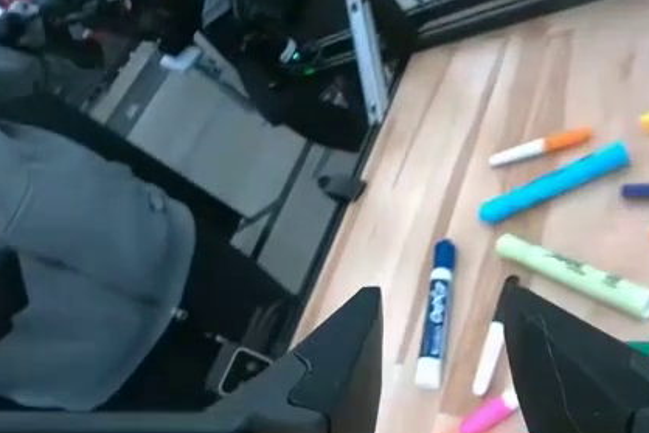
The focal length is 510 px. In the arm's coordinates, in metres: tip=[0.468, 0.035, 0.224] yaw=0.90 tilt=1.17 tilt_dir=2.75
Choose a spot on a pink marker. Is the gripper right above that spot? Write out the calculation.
Pink marker: at (502, 407)
Going straight down, the gripper lands: below the picture
Error right in the picture ≈ -0.074 m
Error up in the picture ≈ 0.065 m
Picture right, in the arm's axes = (cos(yaw), sin(yaw)) = (cos(0.90), sin(0.90)) = (0.622, 0.783)
Picture up, in the arm's axes = (-sin(yaw), cos(yaw)) = (-0.783, 0.622)
Move = error right · picture right + error up · picture up = -0.074 · (0.622, 0.783) + 0.065 · (-0.783, 0.622) = (-0.097, -0.018) m
Goal = tip + move = (0.468, 0.035) + (-0.097, -0.018) = (0.371, 0.017) m
Distance to move = √((-0.097)² + (-0.018)²) = 0.099 m
Lined up (within 0.02 m)? 0.099 ≥ 0.02, so no
